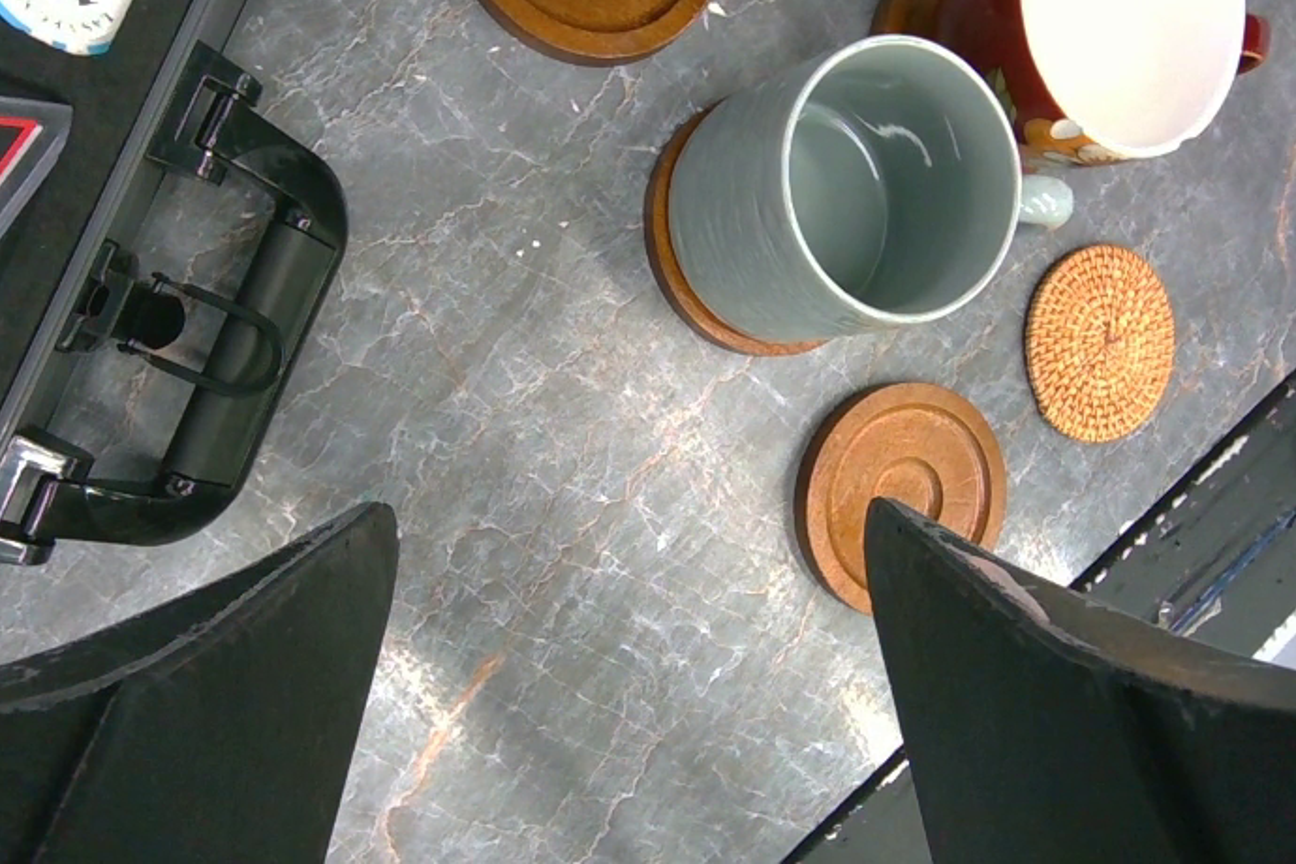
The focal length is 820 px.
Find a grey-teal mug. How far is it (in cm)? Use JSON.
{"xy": [853, 196], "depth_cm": 34.3}
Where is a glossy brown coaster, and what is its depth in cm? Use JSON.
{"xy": [709, 327], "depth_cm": 33.0}
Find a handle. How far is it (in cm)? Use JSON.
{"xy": [1257, 27], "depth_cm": 32.7}
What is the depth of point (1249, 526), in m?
0.461
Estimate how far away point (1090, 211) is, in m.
0.408
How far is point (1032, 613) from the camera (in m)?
0.092
